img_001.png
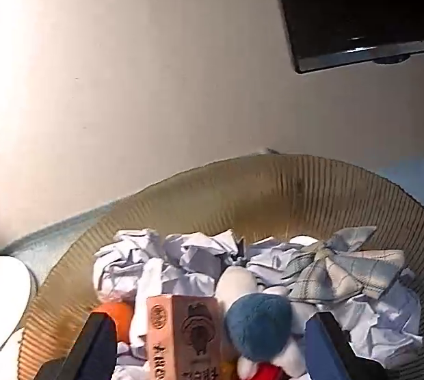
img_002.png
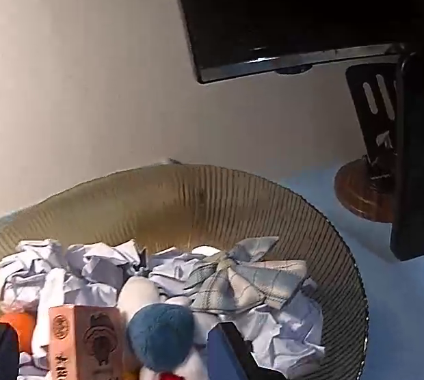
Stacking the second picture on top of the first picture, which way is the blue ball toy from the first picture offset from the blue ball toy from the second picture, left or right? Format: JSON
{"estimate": "right"}
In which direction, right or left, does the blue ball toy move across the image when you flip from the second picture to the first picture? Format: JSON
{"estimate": "right"}
